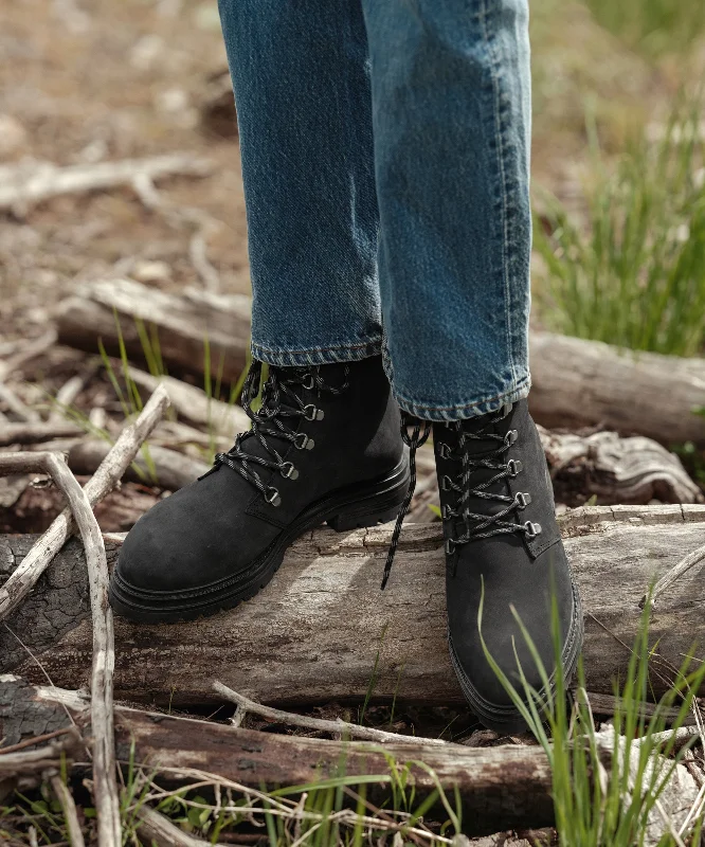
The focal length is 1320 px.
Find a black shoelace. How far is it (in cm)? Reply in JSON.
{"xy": [467, 485], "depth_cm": 106.0}
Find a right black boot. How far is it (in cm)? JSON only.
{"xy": [269, 492], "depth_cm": 109.8}
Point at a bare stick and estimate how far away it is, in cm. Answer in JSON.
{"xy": [317, 721], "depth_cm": 104.0}
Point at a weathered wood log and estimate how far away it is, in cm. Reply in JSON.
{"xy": [590, 473], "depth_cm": 135.3}
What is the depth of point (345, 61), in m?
1.023
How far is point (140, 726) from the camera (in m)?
0.992
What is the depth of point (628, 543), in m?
1.122
